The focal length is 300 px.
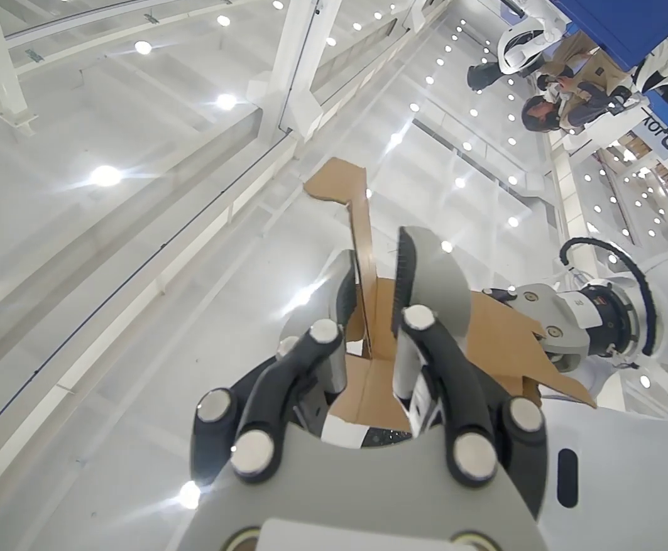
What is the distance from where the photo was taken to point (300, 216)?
15.391 feet

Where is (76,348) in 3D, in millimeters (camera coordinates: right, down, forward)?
(-2517, 719, 3067)

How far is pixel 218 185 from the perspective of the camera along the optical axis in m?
4.23

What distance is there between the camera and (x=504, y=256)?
4.80 meters

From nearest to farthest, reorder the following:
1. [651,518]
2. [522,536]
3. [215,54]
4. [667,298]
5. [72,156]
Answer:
[522,536], [667,298], [651,518], [72,156], [215,54]

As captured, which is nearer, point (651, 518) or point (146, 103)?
point (651, 518)

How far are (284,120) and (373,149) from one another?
166.2 cm

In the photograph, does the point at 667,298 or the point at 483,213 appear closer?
the point at 667,298

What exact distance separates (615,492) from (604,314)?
256 mm

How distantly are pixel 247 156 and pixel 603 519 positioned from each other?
4912 mm

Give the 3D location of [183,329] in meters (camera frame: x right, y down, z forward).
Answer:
(-1.824, 0.671, 3.903)

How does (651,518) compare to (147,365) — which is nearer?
(651,518)

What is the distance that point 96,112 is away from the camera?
11.422 ft

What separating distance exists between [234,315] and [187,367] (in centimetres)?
81.3

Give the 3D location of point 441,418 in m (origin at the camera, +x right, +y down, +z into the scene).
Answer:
(0.026, 0.033, 0.070)

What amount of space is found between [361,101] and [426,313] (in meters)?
6.51

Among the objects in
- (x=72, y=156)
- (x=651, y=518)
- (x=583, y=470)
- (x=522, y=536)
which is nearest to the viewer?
(x=522, y=536)

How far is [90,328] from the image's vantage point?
314.3cm

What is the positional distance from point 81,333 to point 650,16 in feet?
14.38

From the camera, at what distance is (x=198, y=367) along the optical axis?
12.553 ft

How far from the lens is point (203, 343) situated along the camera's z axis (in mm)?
3926

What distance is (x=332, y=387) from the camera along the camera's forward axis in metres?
0.09

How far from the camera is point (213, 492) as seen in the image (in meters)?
0.06
